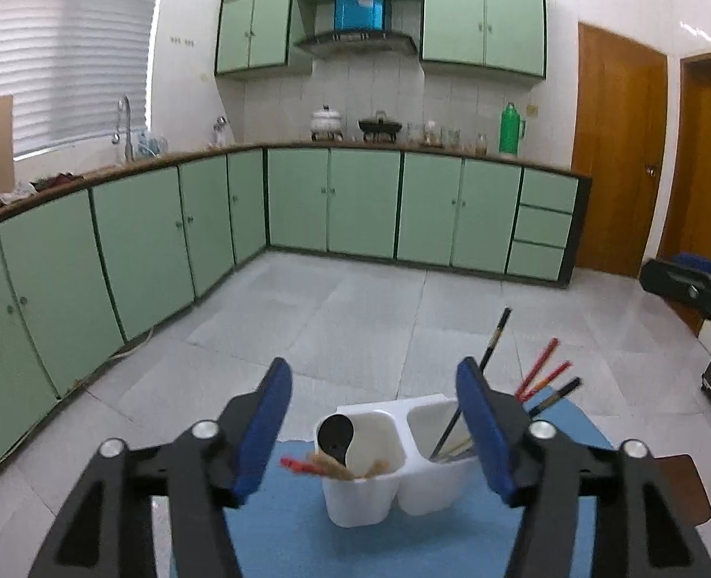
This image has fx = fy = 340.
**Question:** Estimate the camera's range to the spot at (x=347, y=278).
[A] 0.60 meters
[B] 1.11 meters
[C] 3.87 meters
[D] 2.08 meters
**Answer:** D

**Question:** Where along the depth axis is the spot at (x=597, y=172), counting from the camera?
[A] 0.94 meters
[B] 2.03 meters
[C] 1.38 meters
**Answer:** B

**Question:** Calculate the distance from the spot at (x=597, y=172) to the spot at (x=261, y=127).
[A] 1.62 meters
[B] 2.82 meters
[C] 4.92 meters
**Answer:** B

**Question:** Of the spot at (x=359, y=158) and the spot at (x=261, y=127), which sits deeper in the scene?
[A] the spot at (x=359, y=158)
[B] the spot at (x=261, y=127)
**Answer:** B

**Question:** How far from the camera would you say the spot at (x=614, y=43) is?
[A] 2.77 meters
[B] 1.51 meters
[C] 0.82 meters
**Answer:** B

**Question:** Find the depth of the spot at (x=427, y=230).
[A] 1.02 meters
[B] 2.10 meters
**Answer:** B

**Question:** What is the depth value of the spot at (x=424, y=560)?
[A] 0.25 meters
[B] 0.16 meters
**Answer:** A

